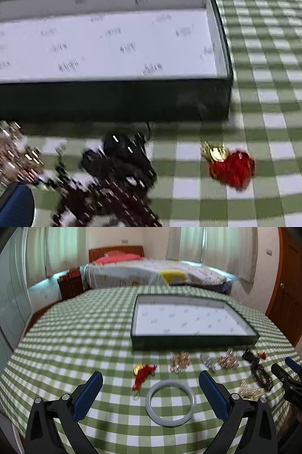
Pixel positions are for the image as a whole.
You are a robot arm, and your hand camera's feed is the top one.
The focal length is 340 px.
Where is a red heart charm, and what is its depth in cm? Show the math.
Pixel: (232, 163)
Opposite edges: (207, 162), (254, 174)
Span in pixels = sqrt((254 - 207)**2 + (174 - 162)**2) = 49 px
True span ~ 2.8 cm
Depth = focal length * true span / span in pixels = 340 * 2.8 / 49 = 19.4 cm
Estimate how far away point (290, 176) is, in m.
0.18
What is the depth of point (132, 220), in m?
0.15
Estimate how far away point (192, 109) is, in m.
0.21
